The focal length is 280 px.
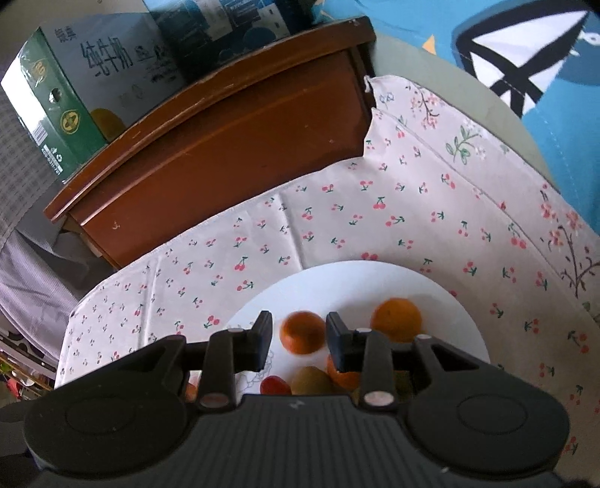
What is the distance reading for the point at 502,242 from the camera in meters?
0.153

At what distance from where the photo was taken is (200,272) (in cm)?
30.6

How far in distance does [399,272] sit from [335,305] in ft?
0.176

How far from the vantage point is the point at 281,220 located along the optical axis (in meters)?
0.307

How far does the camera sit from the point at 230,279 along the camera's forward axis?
28.0 cm

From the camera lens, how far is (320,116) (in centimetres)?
29.5

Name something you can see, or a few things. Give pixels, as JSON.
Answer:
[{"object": "green carton", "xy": [49, 109]}]

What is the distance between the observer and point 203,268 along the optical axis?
307mm

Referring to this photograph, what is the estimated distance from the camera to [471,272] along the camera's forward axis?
182mm

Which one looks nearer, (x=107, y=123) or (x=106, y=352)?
(x=107, y=123)

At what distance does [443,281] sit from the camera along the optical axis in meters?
0.189

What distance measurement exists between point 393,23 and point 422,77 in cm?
5.4

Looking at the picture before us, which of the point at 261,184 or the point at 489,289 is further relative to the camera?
the point at 261,184

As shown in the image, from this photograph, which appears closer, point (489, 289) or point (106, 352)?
point (489, 289)

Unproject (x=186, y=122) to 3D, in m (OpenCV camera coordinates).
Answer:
(-0.121, -0.143, 0.268)

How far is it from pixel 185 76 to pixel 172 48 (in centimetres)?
7.1

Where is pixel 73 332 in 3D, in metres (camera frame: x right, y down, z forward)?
(-0.378, 0.135, 0.348)

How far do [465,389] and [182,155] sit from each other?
334 millimetres
